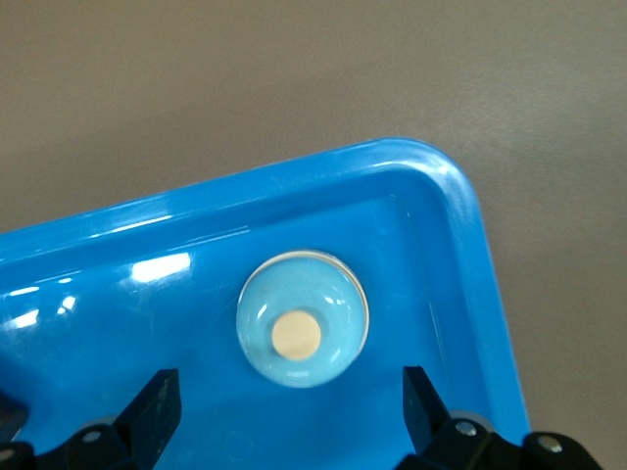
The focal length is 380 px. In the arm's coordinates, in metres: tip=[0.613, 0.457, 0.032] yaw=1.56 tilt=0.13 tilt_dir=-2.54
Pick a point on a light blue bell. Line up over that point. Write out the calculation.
Light blue bell: pixel (301, 330)
Going straight down, the gripper lands at: (290, 374)
Error right in the image: about 0.007 m
Error up in the image: about 0.022 m
Image right, in the arm's axes = (cos(yaw), sin(yaw)) = (cos(1.56), sin(1.56)) = (0.011, 1.000)
Image up, in the arm's axes = (-sin(yaw), cos(yaw)) = (-1.000, 0.011)
Move = error right * image right + error up * image up = 0.007 * (0.011, 1.000) + 0.022 * (-1.000, 0.011) = (-0.022, 0.007) m
Goal = tip + move = (0.613, 0.457) + (-0.022, 0.007) = (0.591, 0.464) m
Length of the move = sqrt((-0.022)^2 + 0.007^2) = 0.023 m
Lined up before moving (within 0.02 m)? 0.023 >= 0.02, so no
